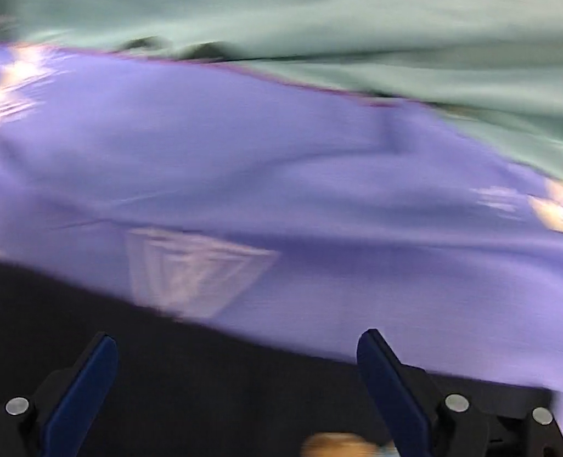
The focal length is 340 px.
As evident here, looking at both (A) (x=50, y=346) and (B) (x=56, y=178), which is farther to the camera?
(B) (x=56, y=178)

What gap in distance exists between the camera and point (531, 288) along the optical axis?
0.583ft

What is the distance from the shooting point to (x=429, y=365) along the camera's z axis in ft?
0.52

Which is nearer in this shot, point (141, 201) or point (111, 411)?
point (111, 411)

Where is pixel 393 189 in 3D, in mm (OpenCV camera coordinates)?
(69, -24, 199)

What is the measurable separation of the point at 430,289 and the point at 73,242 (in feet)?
0.72

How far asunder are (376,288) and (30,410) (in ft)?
0.55

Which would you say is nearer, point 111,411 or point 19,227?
point 111,411

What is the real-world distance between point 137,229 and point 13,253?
0.10 meters

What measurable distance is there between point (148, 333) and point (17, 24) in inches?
18.61

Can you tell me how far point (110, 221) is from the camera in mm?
199

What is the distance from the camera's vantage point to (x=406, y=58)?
24.2 cm

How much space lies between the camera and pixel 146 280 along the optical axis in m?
0.18

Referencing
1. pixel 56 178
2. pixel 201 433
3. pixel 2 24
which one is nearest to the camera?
pixel 201 433

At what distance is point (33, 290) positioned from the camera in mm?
166

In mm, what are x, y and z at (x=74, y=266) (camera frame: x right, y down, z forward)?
(-126, 22, 179)

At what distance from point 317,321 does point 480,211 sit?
5.17 inches

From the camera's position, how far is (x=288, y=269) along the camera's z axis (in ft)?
0.61

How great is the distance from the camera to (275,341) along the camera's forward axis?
0.17m

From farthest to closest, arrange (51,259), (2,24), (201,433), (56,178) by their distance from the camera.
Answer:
(2,24) > (56,178) > (51,259) > (201,433)

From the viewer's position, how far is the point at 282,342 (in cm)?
16.6

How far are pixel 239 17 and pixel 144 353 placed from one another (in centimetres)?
27.2

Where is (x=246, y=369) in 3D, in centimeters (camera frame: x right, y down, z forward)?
(-1.6, 6.9, 15.6)
